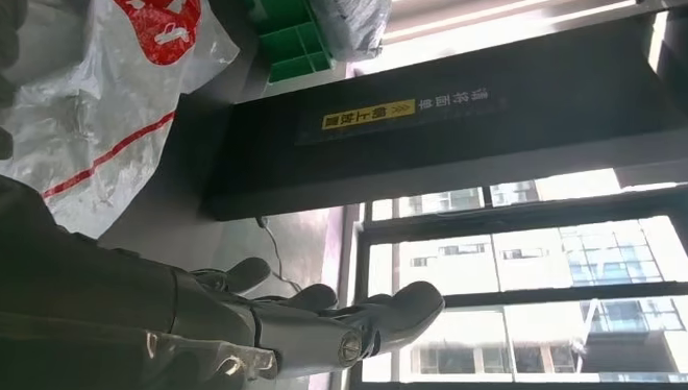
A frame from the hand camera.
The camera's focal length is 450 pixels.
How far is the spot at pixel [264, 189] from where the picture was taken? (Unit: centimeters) About 39.8 centimeters.
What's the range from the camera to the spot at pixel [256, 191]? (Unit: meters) Estimated at 0.399 meters.
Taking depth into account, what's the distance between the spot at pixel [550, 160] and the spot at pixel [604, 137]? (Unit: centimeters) Estimated: 3.7 centimeters.
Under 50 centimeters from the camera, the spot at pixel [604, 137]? Yes.
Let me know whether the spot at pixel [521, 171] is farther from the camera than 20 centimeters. Yes.
